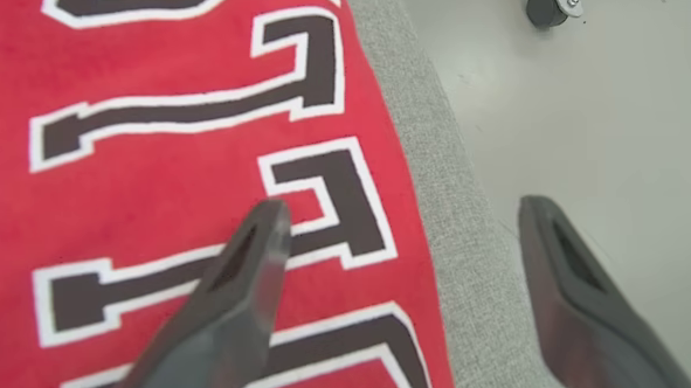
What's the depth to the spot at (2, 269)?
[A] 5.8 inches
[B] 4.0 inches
[B] 4.0 inches
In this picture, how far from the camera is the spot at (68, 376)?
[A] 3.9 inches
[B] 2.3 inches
[A] 3.9 inches
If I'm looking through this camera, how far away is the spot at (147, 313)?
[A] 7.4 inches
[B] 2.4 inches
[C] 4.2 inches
[C] 4.2 inches
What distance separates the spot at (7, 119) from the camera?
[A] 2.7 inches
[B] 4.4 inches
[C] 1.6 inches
[B] 4.4 inches
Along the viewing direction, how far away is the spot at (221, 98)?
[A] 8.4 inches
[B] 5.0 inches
[B] 5.0 inches
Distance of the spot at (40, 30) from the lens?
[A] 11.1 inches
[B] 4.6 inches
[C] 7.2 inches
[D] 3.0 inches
[B] 4.6 inches
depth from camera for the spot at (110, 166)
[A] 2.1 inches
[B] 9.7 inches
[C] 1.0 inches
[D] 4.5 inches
[D] 4.5 inches
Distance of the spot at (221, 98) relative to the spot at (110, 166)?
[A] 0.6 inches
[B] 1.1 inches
[B] 1.1 inches
